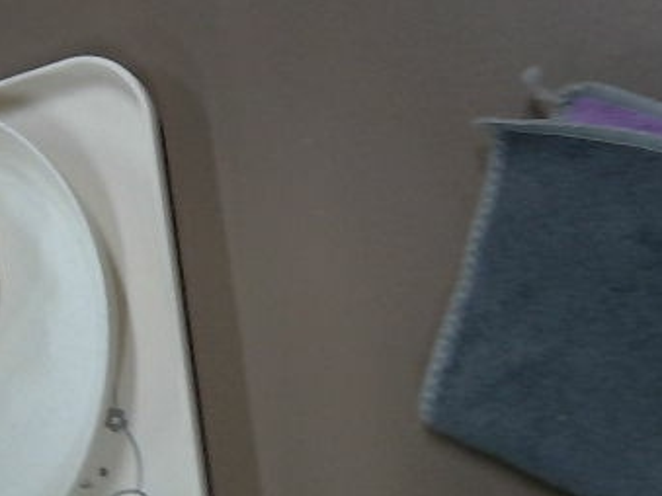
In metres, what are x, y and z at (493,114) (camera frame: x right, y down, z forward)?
(0.057, -0.047, 0.316)

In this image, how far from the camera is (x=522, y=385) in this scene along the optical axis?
297 millimetres

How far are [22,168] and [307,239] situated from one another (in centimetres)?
13.3

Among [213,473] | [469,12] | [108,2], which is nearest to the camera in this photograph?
[469,12]

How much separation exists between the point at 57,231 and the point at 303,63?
12.4 centimetres

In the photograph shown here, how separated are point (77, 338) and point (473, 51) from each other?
0.192 metres

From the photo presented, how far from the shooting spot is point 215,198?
0.354 metres

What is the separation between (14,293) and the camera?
14.92 inches

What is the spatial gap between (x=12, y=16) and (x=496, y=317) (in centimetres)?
25.0

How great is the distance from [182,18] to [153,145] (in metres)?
0.054

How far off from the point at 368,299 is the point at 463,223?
0.044 m

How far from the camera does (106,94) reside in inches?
14.74

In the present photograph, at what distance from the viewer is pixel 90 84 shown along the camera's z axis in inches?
14.81

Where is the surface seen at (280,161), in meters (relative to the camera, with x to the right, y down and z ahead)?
(-0.019, -0.033, 0.345)

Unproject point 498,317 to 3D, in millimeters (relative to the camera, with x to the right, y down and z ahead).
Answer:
(56, 23, 303)

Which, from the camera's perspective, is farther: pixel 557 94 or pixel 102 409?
pixel 102 409

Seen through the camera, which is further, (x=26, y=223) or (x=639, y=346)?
(x=26, y=223)

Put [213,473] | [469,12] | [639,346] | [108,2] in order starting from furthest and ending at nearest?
1. [108,2]
2. [213,473]
3. [469,12]
4. [639,346]

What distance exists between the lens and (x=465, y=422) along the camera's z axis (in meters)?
0.302

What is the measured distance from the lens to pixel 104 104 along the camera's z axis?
1.228ft

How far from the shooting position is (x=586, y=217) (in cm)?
29.5

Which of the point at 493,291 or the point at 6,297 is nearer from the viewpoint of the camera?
the point at 493,291

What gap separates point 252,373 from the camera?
1.123 ft
